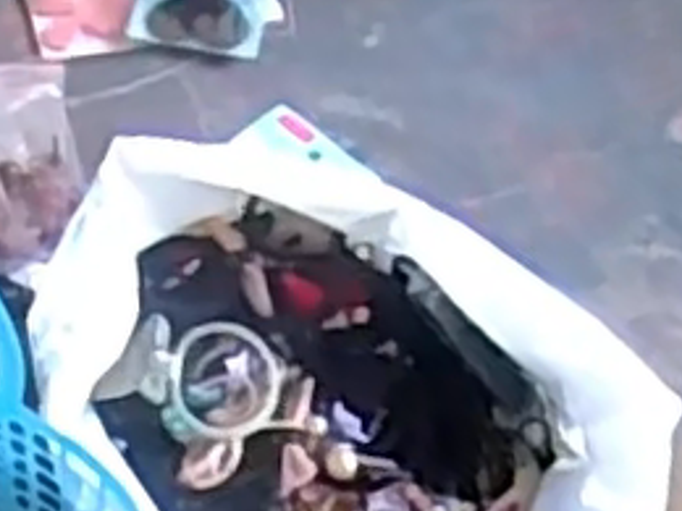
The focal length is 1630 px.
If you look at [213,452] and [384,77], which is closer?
[213,452]

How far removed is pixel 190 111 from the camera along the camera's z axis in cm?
90.0

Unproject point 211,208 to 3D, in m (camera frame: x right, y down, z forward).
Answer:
(-0.057, -0.021, 0.718)

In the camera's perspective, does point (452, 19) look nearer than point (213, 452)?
No

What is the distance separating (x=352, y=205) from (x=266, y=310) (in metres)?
0.068

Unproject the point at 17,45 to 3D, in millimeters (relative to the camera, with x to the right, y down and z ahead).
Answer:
(-182, -119, 907)

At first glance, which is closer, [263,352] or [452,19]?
[263,352]

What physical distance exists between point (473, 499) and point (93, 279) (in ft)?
0.661

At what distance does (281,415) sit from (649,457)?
0.516 ft

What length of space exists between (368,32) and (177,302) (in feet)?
0.928

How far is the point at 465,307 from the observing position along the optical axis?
0.711 metres

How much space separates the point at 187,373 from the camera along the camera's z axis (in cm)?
71.6

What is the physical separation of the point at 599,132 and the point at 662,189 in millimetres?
50

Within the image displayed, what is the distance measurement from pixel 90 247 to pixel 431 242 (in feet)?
0.480

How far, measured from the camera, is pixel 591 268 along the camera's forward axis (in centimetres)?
86.4

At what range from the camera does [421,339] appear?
2.465 feet

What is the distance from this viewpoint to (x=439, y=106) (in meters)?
0.923

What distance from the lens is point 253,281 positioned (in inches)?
29.06

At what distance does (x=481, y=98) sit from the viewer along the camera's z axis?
3.051 feet

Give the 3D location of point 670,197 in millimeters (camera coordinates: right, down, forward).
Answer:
(176, -31, 896)

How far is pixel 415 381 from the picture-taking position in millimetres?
748
